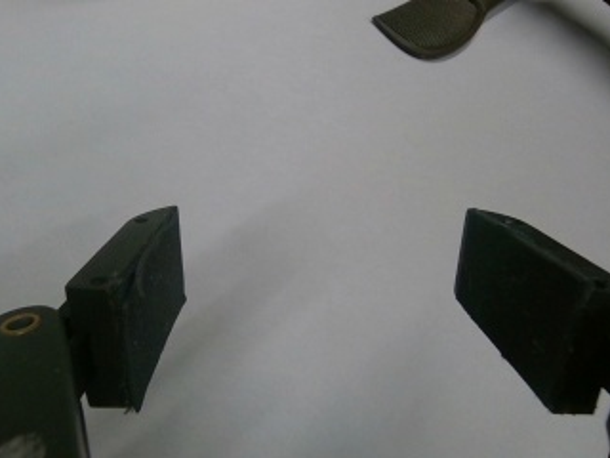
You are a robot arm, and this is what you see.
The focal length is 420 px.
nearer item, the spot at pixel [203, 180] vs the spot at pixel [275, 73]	spot at pixel [203, 180]
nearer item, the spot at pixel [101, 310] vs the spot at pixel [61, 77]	spot at pixel [101, 310]
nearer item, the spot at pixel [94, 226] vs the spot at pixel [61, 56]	spot at pixel [94, 226]
